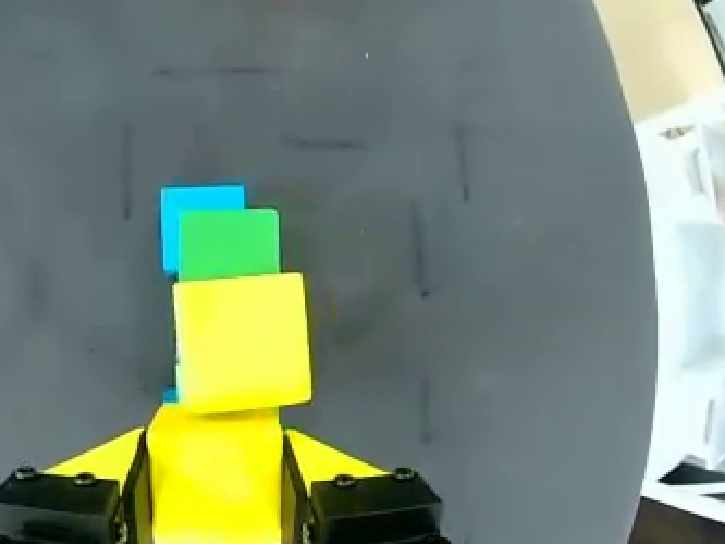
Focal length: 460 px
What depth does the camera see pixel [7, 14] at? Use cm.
15.0 cm.
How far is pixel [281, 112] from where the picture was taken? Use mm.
199 mm.
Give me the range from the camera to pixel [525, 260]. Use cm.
24.5 cm.
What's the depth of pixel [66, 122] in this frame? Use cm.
16.2 cm.
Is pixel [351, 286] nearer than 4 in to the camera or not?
No.
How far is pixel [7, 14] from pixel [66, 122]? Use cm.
7.8 cm.
